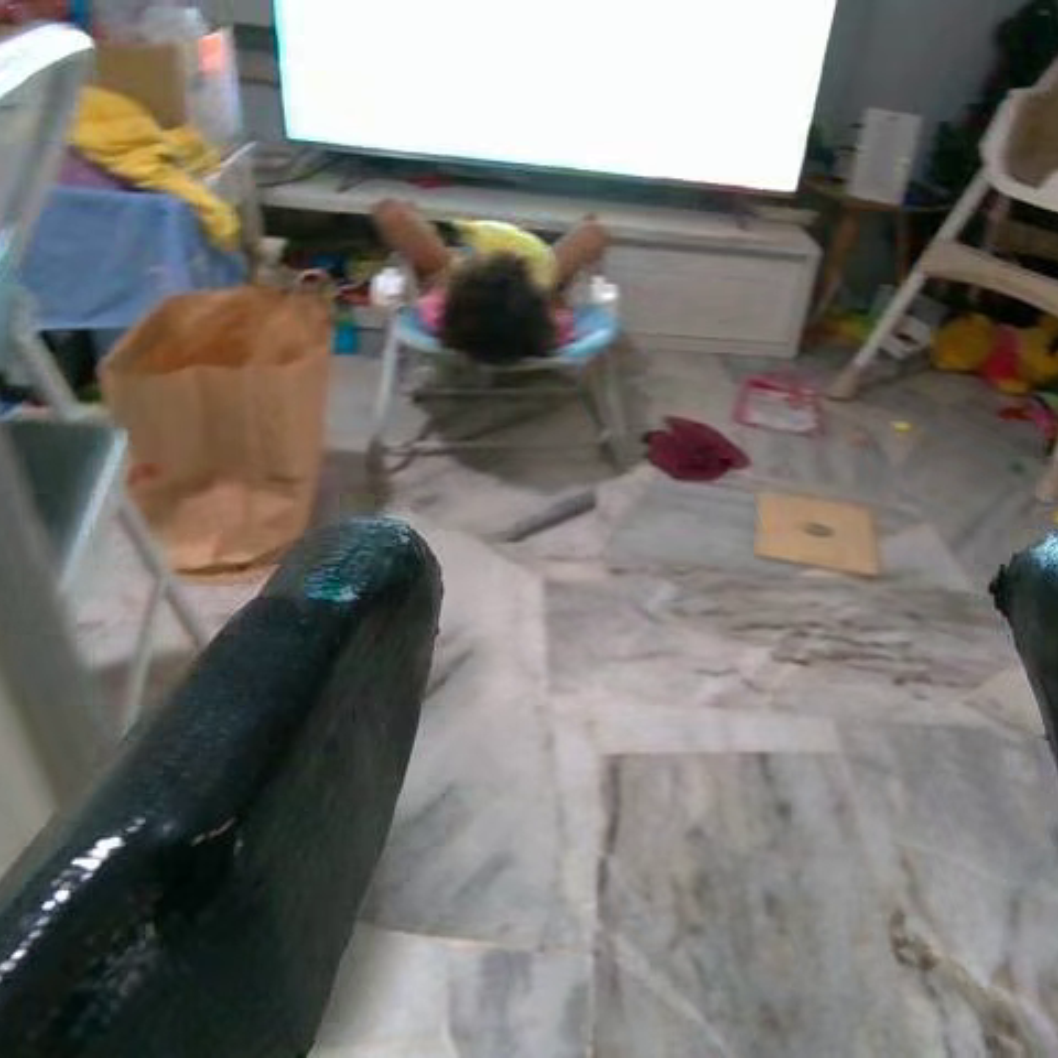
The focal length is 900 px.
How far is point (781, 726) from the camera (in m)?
1.163
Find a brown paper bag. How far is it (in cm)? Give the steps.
Pixel: (214, 419)
Edge pixels: (207, 291), (249, 566)
Span in pixels = √((249 - 207)² + (566 - 291)²) = 278 px
Physical span ≈ 38.7 cm
Distance = focal length × physical span / span in pixels = 900 × 38.7 / 278 = 125.3 cm
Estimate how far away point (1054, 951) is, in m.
0.947
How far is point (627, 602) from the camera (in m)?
1.332
